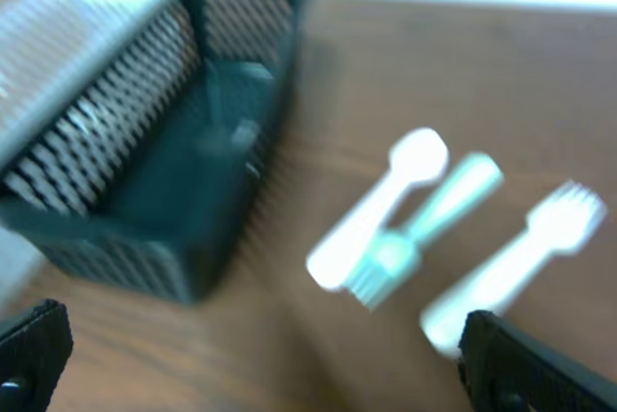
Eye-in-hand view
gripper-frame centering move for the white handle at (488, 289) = right: 5.3 inches and down: 3.5 inches
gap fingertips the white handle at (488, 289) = 8.1 inches
